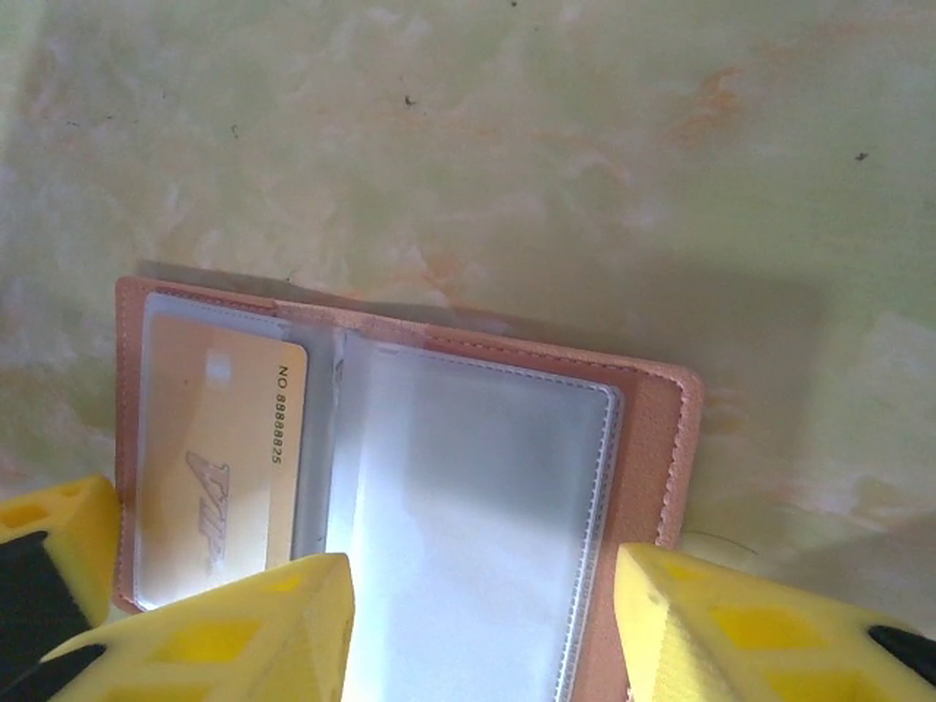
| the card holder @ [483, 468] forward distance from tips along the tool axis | 0.032 m |
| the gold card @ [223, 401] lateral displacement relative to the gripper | left 0.065 m |
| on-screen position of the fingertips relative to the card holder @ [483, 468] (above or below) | below |
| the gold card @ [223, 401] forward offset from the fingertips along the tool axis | 0.057 m |
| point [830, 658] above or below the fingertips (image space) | below |
